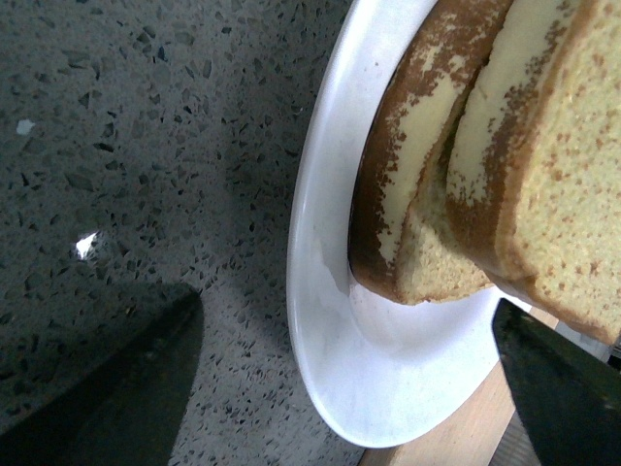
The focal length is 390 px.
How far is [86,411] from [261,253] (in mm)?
56

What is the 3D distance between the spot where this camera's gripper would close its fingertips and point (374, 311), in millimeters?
43

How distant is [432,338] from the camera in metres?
0.17

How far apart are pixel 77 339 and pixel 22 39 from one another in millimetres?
57

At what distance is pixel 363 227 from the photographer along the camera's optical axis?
10.8cm

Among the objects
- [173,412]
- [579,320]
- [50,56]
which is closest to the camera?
[50,56]

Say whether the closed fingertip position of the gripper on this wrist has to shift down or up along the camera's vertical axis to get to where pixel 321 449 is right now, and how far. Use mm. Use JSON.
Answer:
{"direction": "down", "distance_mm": 70}

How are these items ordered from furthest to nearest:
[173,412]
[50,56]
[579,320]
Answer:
[579,320], [173,412], [50,56]

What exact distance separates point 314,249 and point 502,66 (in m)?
0.06

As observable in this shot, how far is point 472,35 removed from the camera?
0.09 m

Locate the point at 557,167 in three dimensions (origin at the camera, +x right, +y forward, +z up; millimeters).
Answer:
(54, 84, 16)

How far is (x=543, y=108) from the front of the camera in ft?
0.25

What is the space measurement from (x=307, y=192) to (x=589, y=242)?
0.273 feet

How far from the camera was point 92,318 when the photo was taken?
83mm

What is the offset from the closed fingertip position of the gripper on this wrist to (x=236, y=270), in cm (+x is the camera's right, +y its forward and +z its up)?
(-2.9, 0.2, 1.3)

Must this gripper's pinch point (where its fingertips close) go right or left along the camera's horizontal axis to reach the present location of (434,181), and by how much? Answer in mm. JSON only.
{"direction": "right", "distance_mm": 22}

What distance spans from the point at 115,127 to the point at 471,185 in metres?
0.07

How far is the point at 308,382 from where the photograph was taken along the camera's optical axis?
0.09 meters

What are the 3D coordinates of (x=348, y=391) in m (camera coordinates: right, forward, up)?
(0.011, 0.112, -0.044)

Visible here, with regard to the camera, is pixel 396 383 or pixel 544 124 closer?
pixel 544 124

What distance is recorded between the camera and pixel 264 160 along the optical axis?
98 millimetres

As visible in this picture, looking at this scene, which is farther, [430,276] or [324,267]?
[430,276]

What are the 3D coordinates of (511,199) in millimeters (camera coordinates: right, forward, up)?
(42, 81, 8)

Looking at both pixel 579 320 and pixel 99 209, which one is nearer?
pixel 99 209

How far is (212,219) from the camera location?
94 millimetres

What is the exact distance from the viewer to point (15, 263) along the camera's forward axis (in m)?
0.07

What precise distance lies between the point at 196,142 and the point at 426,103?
0.05m
